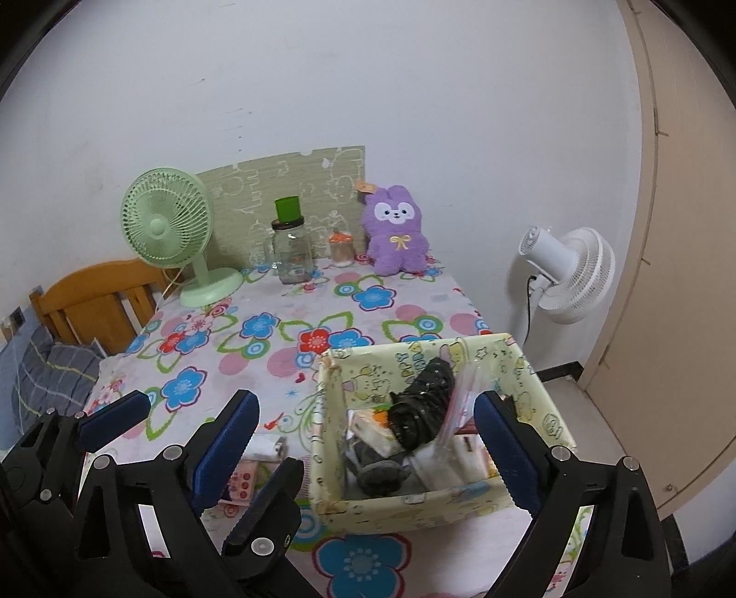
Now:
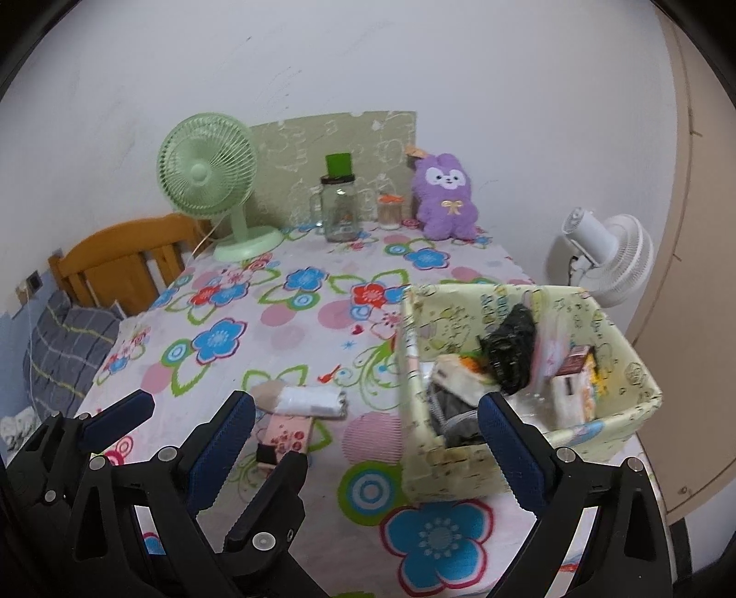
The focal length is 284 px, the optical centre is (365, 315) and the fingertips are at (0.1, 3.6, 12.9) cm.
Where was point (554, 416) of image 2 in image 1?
[460, 467]
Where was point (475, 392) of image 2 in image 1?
[384, 446]
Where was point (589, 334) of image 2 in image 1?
[511, 381]
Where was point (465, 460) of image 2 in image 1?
[344, 512]
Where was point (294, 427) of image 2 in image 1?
[242, 469]
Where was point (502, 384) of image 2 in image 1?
[400, 442]
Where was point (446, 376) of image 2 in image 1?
[361, 430]
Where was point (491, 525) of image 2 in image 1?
[409, 555]
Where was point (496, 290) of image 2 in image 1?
[410, 348]
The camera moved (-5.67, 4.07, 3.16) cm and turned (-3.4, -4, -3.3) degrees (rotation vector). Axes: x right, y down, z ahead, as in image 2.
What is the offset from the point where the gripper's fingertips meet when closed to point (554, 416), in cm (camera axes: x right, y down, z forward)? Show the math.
Same point in image 1: (460, 467)
Lens distortion: too large to triangulate
Depth ≈ 16.5 cm
Right of the camera ≈ 13.9 cm
Down from the camera ≈ 7.5 cm
Offset = (right, down, depth) - fingertips = (13.9, 7.5, 16.5) - (0.1, 3.6, 12.9) = (13.8, 3.9, 3.6) cm
Between the fingers? no
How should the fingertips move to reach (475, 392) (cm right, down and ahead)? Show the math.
Same point in image 1: (384, 446)
Lens distortion: too large to triangulate
Depth ≈ 19.3 cm
Right of the camera ≈ 8.1 cm
Down from the camera ≈ 5.7 cm
Offset = (right, down, depth) - fingertips = (8.1, 5.7, 19.3) - (0.1, 3.6, 12.9) = (8.0, 2.1, 6.4) cm
Between the fingers? no
